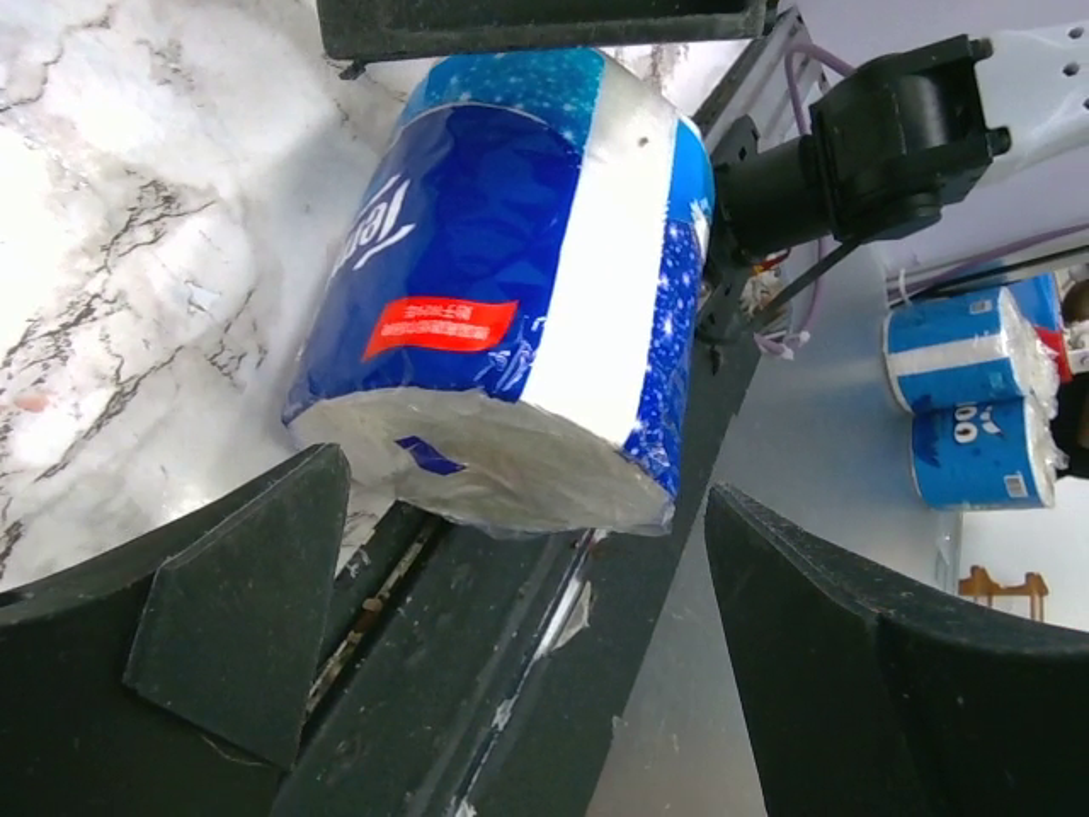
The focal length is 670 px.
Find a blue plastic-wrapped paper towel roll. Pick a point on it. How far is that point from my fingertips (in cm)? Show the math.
Where the fingertips would meet: pixel (520, 500), depth ~ 14.9 cm
Blue plastic-wrapped paper towel roll: pixel (494, 366), depth ~ 13.8 cm
Forward = object depth - fingertip depth = 13.8 - 14.9 = -1.1 cm
Right of the fingertips ~ -0.5 cm
Down from the fingertips ~ -2.9 cm
Distance = sqrt(forward**2 + right**2 + down**2) = sqrt((-1.1)**2 + (-0.5)**2 + (-2.9)**2) = 3.1 cm
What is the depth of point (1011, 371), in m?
0.595
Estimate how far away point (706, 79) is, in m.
0.463
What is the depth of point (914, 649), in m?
0.067
